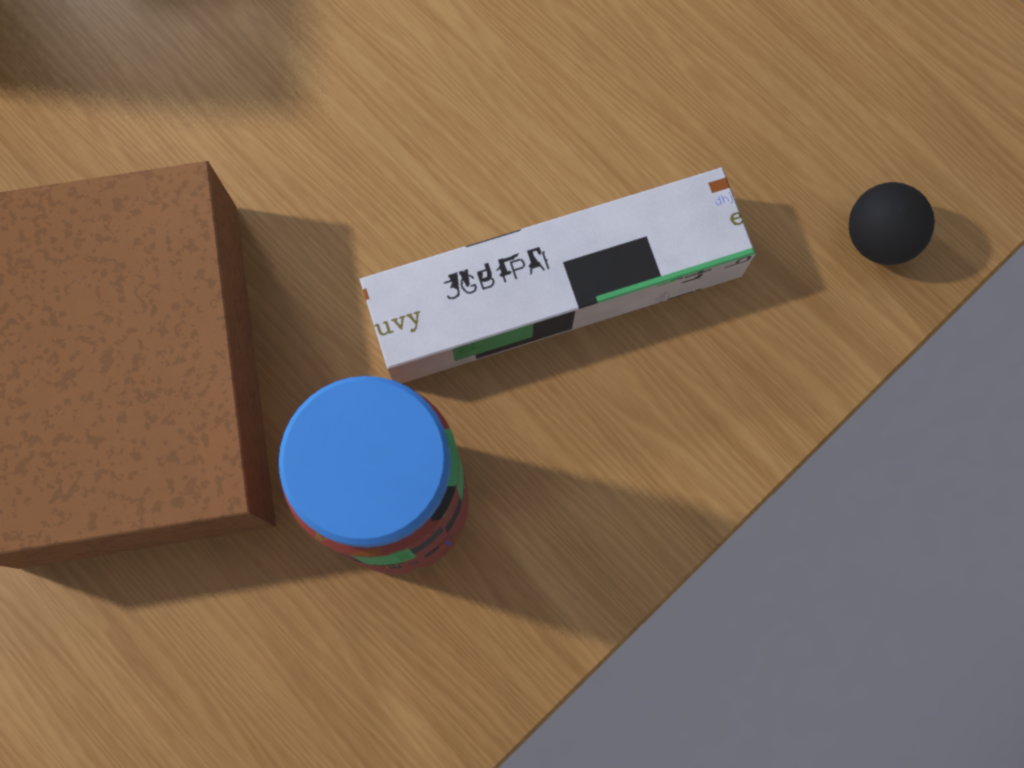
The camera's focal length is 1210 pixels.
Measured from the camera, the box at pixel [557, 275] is 561 millimetres away.
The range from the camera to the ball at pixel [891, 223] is 566 millimetres.
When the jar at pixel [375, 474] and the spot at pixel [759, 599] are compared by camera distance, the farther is the spot at pixel [759, 599].
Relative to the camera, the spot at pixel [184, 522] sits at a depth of 513 millimetres.
